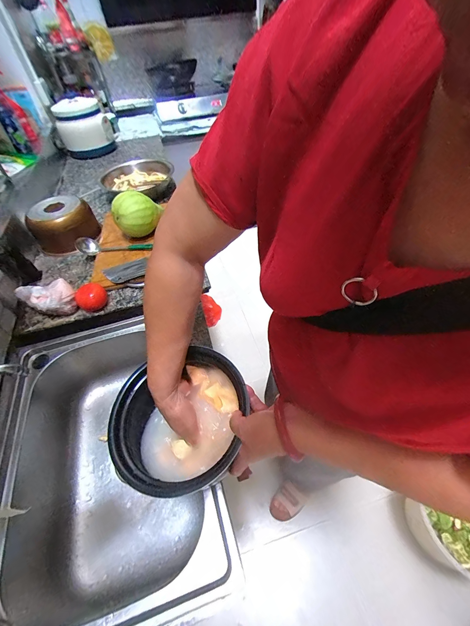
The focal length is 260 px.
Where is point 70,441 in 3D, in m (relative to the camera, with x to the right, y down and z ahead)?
(-0.394, 0.308, 0.629)

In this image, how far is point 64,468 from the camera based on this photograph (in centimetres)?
59.2

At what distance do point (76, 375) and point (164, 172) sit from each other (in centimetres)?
87.1

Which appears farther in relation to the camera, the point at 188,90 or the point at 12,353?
the point at 188,90

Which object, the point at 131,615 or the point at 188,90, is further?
the point at 188,90

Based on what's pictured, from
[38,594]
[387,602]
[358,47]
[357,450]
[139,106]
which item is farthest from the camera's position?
[139,106]

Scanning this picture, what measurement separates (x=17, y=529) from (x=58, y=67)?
2.24 metres

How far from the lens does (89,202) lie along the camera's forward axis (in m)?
1.03

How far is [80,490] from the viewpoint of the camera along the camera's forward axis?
572 mm

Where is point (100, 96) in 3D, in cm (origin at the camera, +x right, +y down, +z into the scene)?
(-87.4, -140.9, 170.7)

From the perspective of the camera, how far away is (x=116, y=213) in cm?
73.9

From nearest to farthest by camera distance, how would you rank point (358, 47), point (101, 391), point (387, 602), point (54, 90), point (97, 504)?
point (358, 47)
point (97, 504)
point (101, 391)
point (387, 602)
point (54, 90)

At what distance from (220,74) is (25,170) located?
1.48m

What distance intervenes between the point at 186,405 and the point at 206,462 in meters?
0.09

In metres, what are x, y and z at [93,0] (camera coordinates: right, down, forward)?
(-0.735, -1.618, 1.363)

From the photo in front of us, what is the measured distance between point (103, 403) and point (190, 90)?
1.89 m

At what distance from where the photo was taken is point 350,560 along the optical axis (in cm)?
94.8

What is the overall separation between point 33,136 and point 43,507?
1.49 meters

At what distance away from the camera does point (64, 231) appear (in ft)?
2.69

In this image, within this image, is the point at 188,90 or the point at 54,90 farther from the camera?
the point at 188,90

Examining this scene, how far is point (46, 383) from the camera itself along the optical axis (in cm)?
61.5

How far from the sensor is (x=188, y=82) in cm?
163.9

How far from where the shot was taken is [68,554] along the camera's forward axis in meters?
0.50
